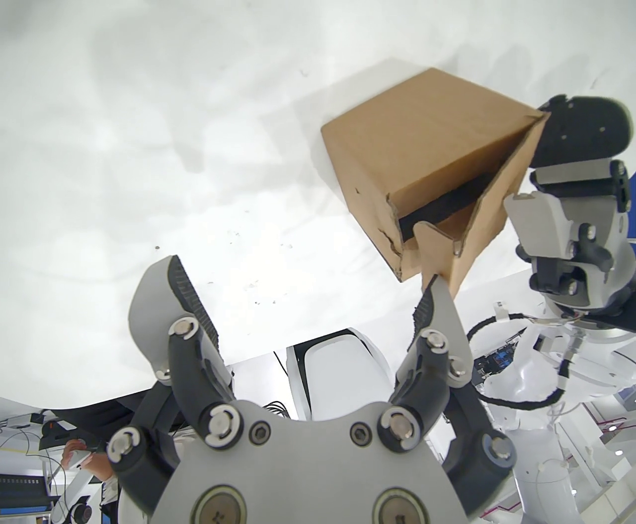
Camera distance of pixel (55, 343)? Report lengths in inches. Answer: around 8.6 inches
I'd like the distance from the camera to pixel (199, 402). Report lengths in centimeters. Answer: around 6.3 centimeters
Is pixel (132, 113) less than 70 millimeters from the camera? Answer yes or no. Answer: no
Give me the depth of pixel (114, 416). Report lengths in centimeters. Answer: around 74.0 centimeters
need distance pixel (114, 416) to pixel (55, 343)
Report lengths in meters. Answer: around 0.774 meters
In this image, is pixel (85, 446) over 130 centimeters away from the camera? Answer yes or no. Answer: no
